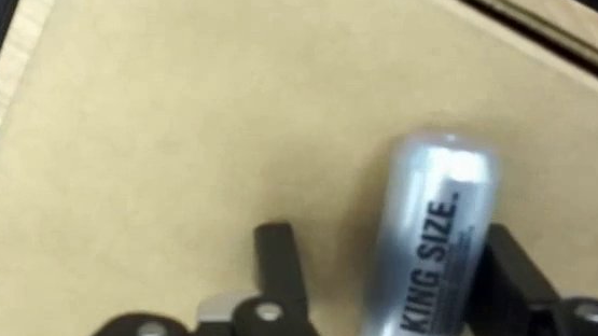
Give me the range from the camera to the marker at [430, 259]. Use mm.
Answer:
160 millimeters
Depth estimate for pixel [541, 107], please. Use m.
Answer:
0.17 meters
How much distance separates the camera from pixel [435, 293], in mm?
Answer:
162 millimeters
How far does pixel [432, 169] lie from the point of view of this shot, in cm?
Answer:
16 centimeters
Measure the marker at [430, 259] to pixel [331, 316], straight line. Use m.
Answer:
0.03 meters
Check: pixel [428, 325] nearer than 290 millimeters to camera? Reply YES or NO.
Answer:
YES
